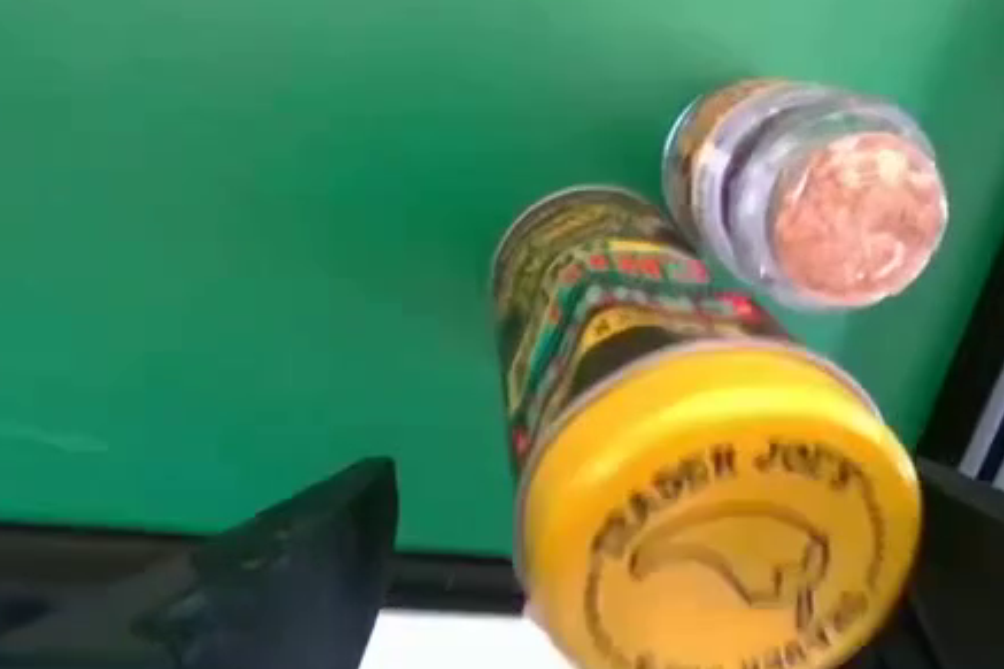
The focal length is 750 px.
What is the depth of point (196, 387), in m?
0.192
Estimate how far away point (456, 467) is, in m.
0.211
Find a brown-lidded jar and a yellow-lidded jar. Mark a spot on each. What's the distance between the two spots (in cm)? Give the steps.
Brown-lidded jar: pixel (816, 189), depth ≈ 12.7 cm
Yellow-lidded jar: pixel (713, 532), depth ≈ 8.4 cm
Difference across the image ≈ 5.5 cm
Depth difference = 12.7 - 8.4 = 4.3 cm
Total distance = √(difference across the image² + depth difference²) = √(5.5² + 4.3²) = 7.0 cm
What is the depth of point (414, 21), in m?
0.161
